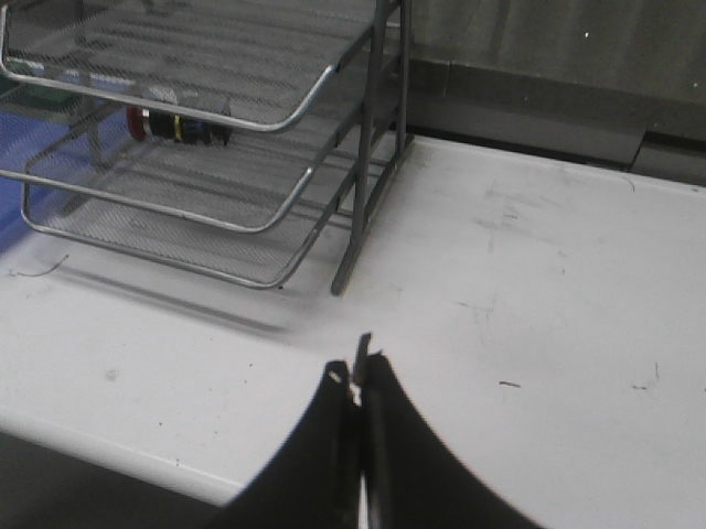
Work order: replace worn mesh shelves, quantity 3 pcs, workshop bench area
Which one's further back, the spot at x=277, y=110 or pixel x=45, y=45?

pixel x=45, y=45

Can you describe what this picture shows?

A dark gripper points over a scuffed white tabletop, with a metal mesh tray rack standing at the upper left and a grey wall or panel behind.

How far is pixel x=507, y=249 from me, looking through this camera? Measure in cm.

52.3 cm

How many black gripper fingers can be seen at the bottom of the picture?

There are two black gripper fingers.

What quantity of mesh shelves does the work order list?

3 pcs

